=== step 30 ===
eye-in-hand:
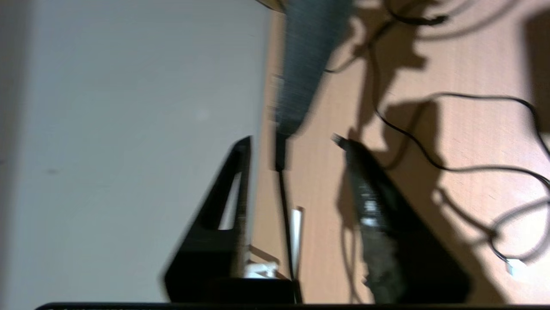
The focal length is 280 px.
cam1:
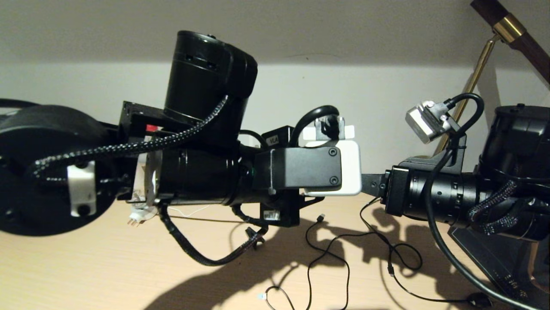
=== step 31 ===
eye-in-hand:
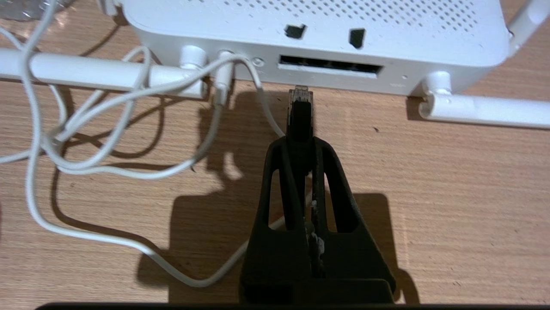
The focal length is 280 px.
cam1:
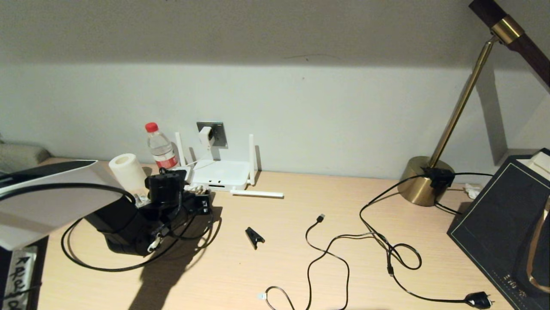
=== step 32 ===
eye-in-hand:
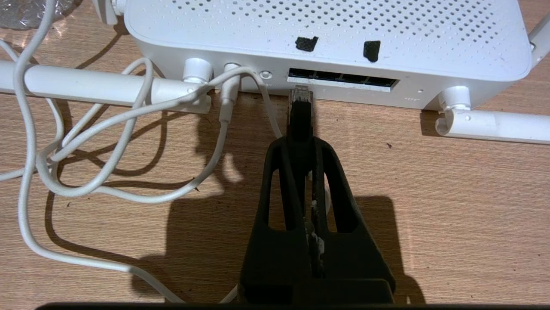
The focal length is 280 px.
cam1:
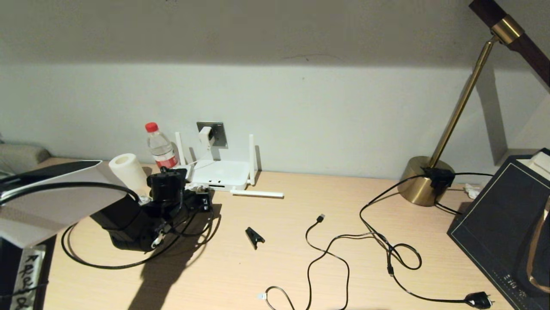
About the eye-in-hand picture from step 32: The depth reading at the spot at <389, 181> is 5.9 in.
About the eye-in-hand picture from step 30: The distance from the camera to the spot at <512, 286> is 12.2 in.
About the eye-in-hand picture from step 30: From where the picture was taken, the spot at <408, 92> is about 16.6 in away.
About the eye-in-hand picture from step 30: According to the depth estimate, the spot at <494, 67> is 13.6 in from the camera.
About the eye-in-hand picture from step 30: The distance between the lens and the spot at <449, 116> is 14.8 in.
